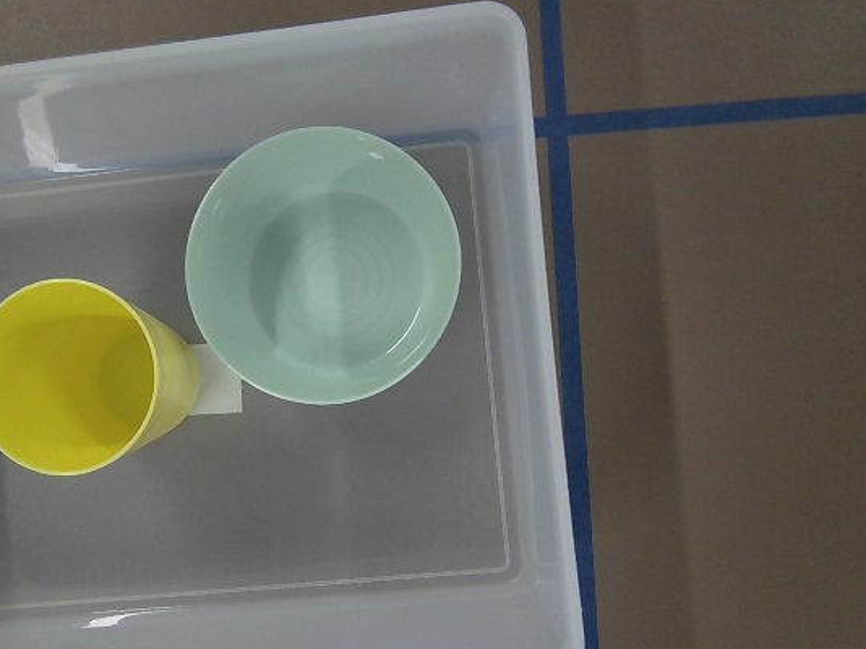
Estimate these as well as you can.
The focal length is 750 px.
[request] Quick one: is the pale green bowl under 5.5 centimetres wide? Answer yes or no.
[reply] No
[request] Distance between the pale green bowl at (325, 263) and the yellow cup at (68, 378) please
In cm, please. Number only.
[reply] 13.1
